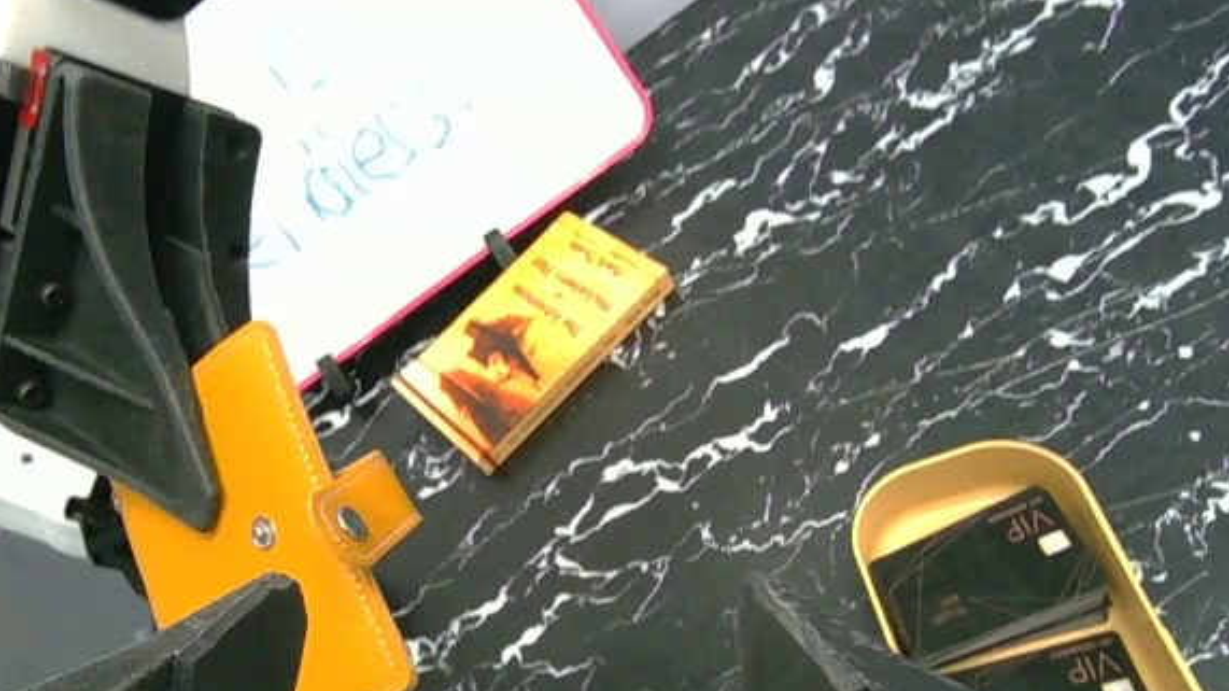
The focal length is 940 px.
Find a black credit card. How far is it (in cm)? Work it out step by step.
Pixel: (1001, 573)
Edge pixels: (893, 619), (1084, 540)
Span in the image = sqrt((1084 - 893)^2 + (619 - 540)^2) = 207 px
Physical span: about 8.8 cm
Distance from the camera = focal length * physical span / span in the image = 940 * 8.8 / 207 = 40.0 cm
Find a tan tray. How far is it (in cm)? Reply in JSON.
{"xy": [952, 485], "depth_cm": 44.1}
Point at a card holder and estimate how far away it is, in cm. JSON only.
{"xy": [311, 524], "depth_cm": 22.9}
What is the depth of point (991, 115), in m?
0.58
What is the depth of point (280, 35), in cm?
63.5
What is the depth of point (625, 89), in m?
0.65
